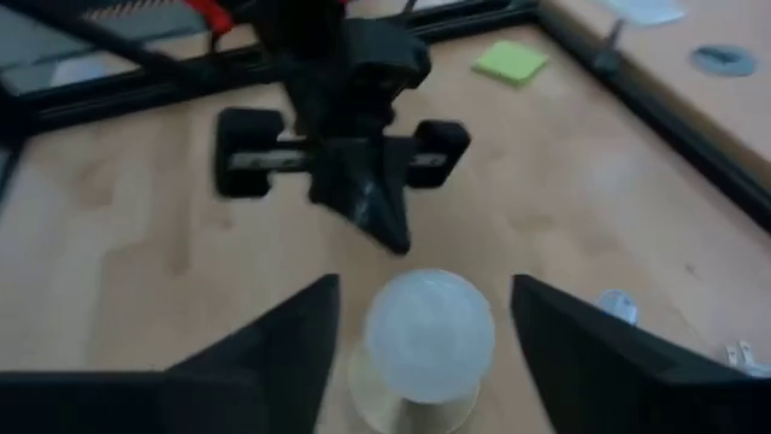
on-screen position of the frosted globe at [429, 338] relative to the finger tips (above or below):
below
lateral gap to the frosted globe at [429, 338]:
0.007 metres to the right
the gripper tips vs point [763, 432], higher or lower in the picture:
higher
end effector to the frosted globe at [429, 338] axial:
0.048 metres
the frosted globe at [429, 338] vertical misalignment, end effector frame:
0.053 metres down
